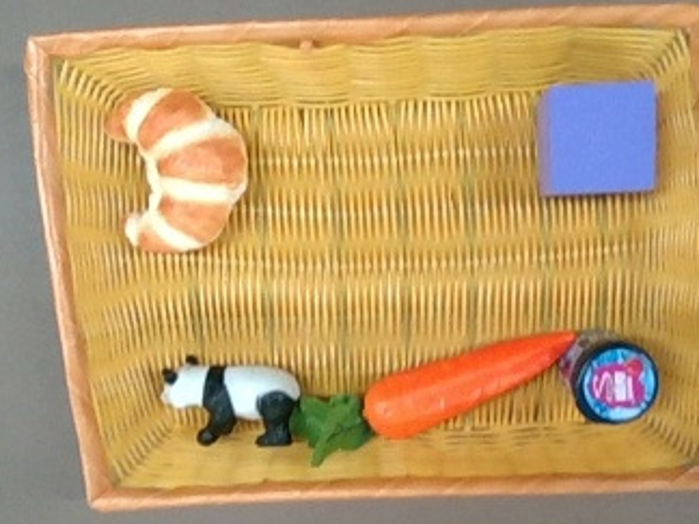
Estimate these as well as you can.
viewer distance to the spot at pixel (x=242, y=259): 56 cm.
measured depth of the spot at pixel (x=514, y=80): 53 cm.
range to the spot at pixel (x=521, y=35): 49 cm.
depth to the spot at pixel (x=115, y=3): 57 cm.
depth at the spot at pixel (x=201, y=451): 55 cm.
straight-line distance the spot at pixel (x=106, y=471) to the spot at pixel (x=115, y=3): 30 cm.
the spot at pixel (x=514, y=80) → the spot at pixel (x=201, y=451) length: 31 cm.
